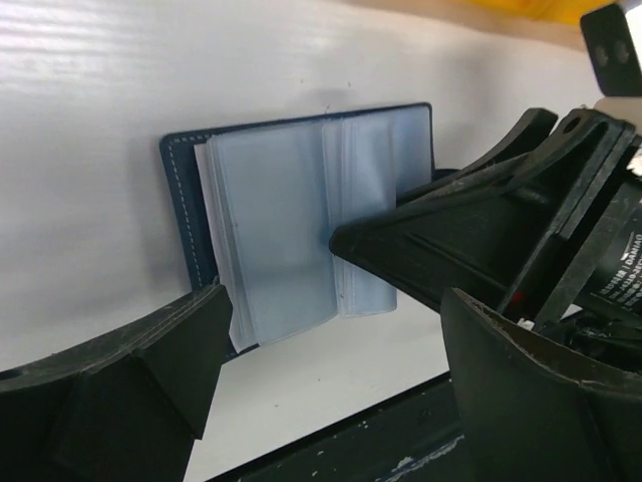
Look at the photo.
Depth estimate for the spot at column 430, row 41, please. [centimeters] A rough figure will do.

25 centimeters, roughly.

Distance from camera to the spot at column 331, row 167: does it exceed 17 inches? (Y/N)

N.

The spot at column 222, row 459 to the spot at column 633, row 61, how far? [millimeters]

Close to 275 millimeters.

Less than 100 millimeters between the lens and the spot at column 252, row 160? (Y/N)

N.

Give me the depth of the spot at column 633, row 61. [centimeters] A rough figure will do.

Roughly 17 centimeters.

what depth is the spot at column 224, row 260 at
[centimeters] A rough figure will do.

Looks like 20 centimeters.

